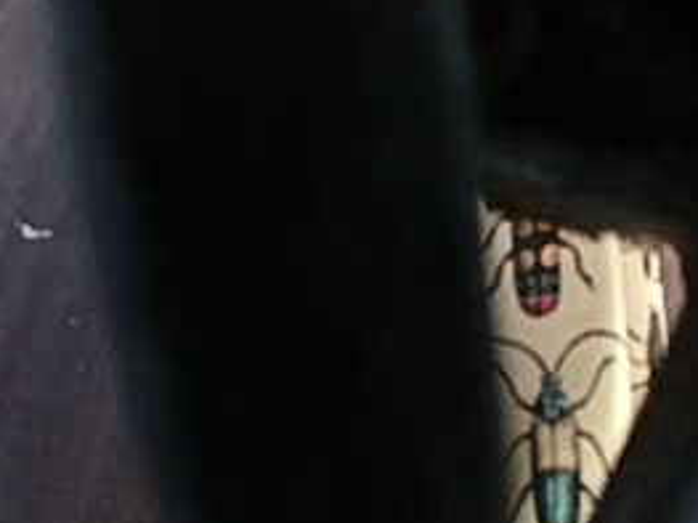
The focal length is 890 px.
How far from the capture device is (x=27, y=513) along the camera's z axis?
122 millimetres

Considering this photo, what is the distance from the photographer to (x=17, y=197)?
0.164 metres

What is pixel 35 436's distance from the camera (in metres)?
0.130

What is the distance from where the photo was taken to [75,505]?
12.2 centimetres

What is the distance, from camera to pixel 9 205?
0.163 metres

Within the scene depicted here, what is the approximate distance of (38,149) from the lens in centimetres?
17.2
